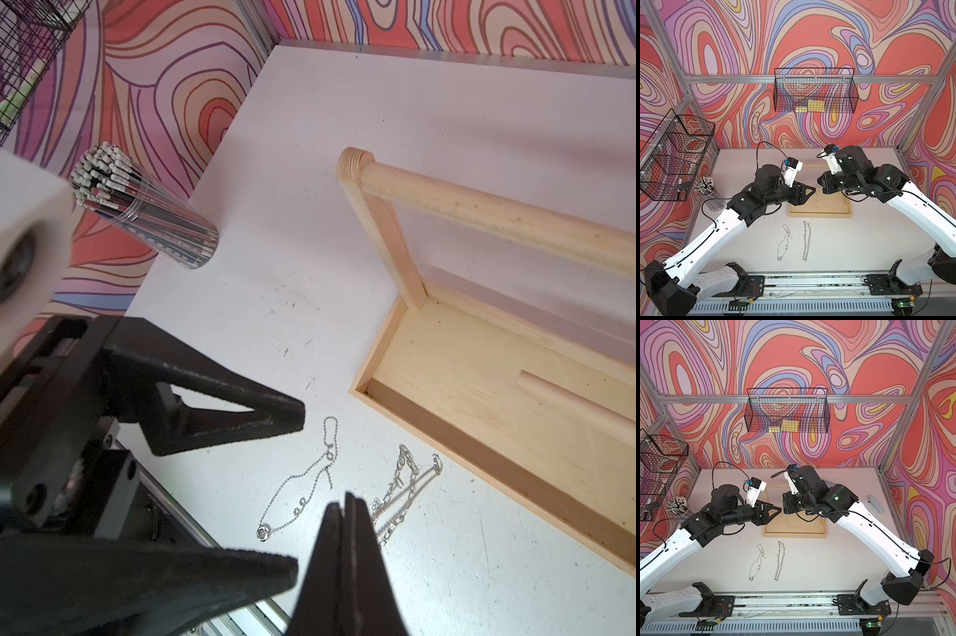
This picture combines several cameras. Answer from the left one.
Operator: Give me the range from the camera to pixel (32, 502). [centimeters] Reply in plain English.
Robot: Pixel (32, 502) appears at a camera distance of 11.0cm.
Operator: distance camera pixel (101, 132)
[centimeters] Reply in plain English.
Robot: The depth of pixel (101, 132) is 57.9cm.
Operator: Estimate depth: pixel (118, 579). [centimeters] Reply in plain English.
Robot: The camera sees pixel (118, 579) at a depth of 9.4cm.
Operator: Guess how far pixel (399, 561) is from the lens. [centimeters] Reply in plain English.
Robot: From where the picture was taken, pixel (399, 561) is about 36.5cm away.
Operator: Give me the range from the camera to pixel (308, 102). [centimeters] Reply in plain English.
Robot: The depth of pixel (308, 102) is 61.0cm.
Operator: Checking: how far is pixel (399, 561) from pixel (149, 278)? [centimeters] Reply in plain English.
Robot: A string stretched from pixel (399, 561) to pixel (149, 278) would measure 55.7cm.
